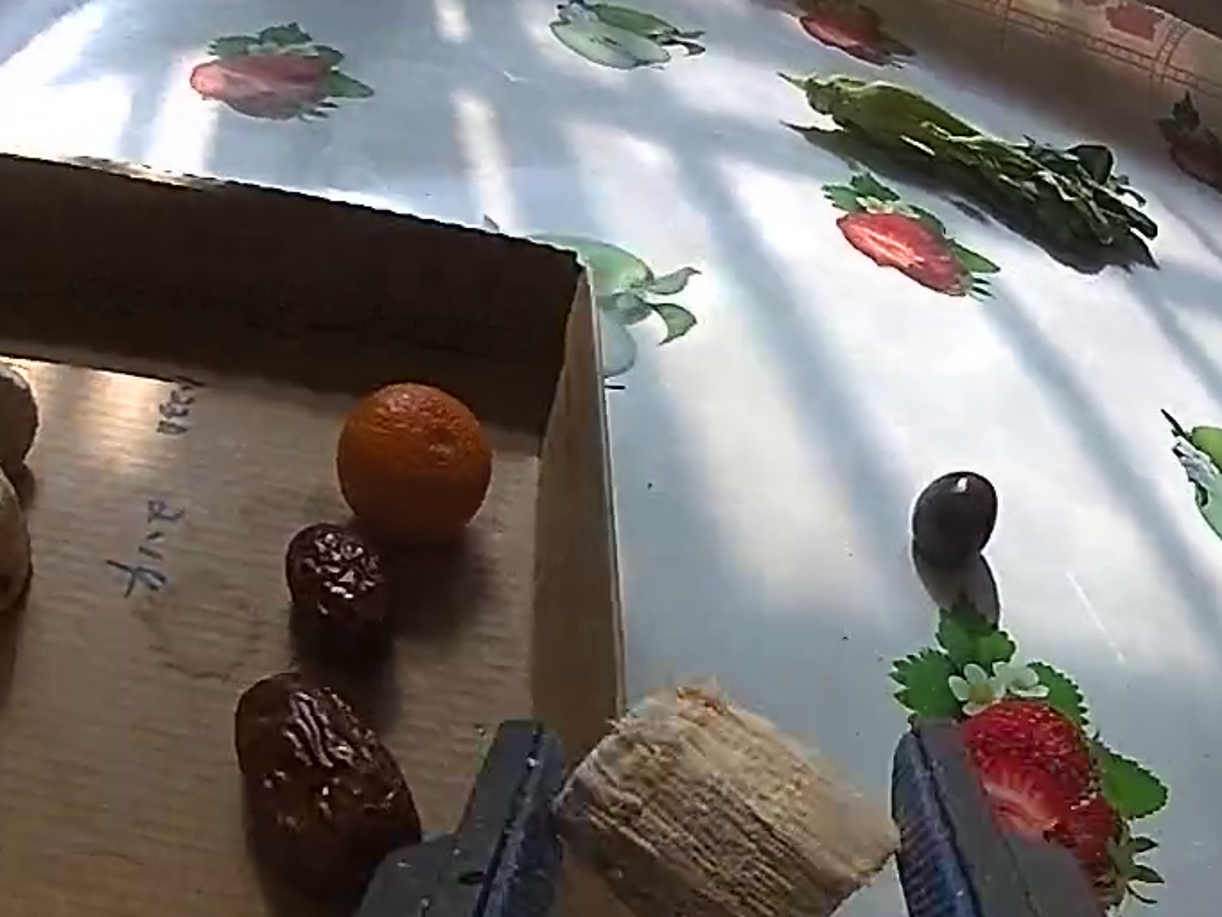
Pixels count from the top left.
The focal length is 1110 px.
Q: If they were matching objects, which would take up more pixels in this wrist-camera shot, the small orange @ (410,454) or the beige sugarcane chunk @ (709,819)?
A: the beige sugarcane chunk
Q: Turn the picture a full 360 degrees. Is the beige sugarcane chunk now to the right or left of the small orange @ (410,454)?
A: right
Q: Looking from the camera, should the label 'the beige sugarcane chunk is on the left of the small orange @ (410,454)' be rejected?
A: yes
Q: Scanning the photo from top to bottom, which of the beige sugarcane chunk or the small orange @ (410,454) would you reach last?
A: the beige sugarcane chunk
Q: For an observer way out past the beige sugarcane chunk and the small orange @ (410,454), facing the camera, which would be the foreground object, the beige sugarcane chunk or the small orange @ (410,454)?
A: the small orange
